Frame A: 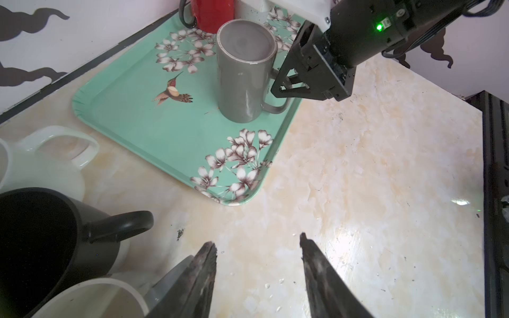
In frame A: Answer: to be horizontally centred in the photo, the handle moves right.
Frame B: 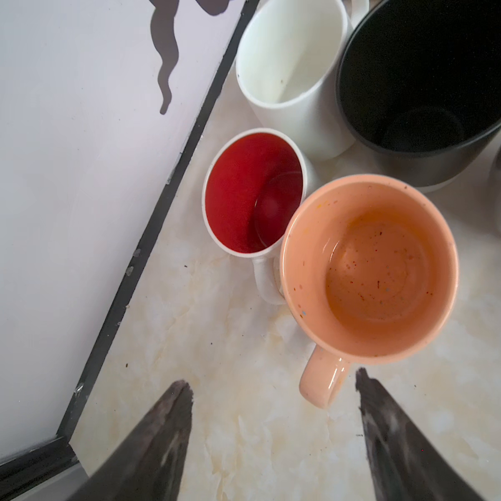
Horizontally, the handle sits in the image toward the right.
